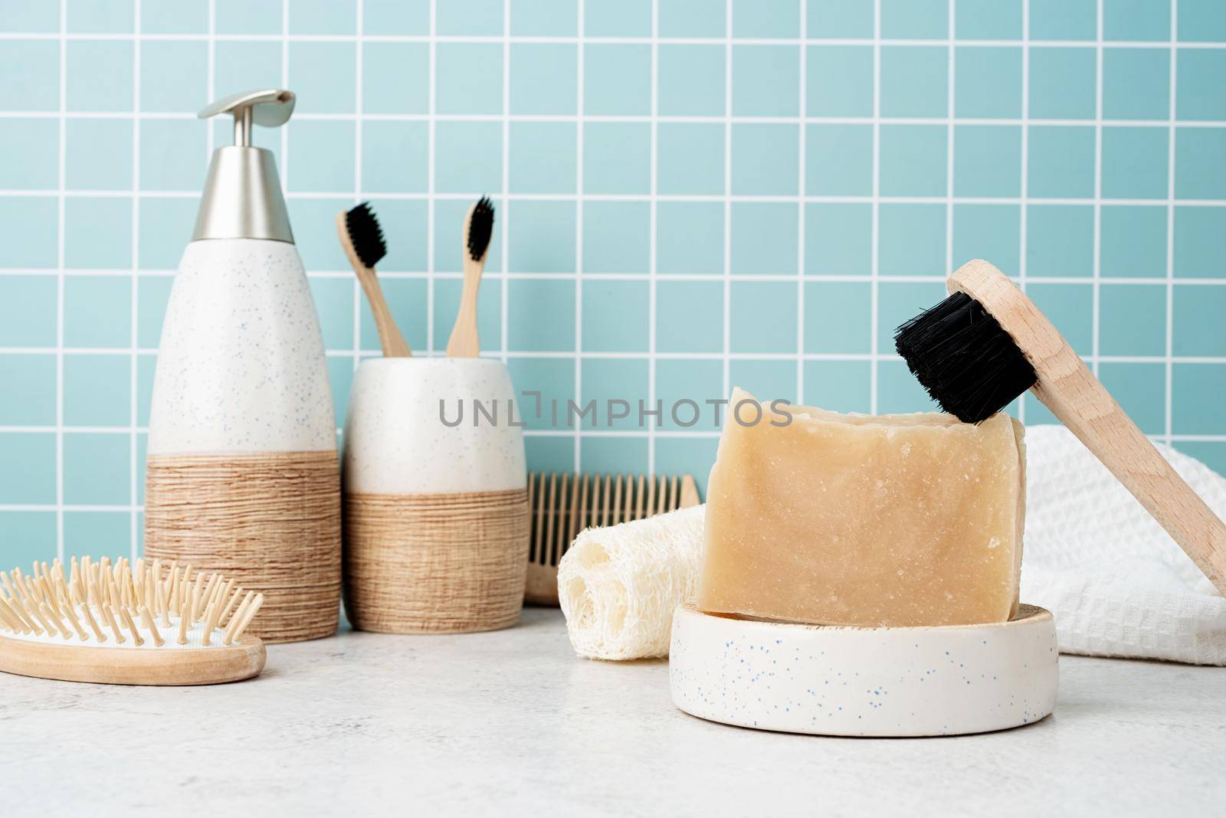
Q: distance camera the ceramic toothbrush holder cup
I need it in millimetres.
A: 625 mm
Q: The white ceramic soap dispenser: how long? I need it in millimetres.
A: 197 mm
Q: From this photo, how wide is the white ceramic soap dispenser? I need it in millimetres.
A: 65 mm
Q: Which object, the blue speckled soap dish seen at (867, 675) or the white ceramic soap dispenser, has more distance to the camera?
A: The white ceramic soap dispenser
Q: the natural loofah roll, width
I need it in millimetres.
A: 45 mm
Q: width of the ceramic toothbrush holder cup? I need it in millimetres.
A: 69 mm
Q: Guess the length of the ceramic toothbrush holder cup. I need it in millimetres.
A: 105 mm
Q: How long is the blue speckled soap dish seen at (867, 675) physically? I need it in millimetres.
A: 111 mm
